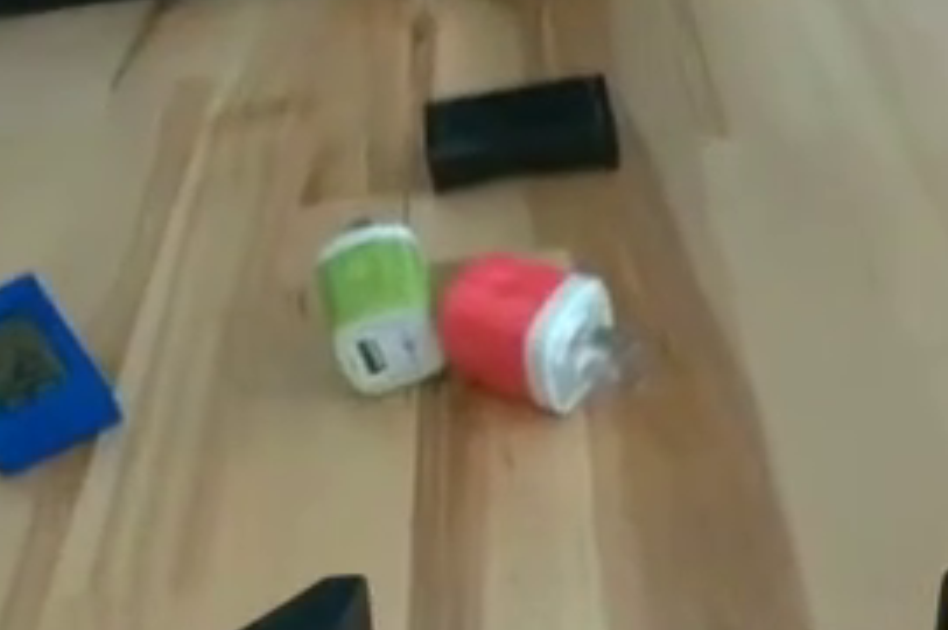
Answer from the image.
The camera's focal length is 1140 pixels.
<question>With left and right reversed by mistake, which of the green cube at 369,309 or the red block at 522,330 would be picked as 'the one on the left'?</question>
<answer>the red block</answer>
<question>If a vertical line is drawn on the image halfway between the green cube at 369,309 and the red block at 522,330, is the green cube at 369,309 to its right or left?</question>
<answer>left</answer>
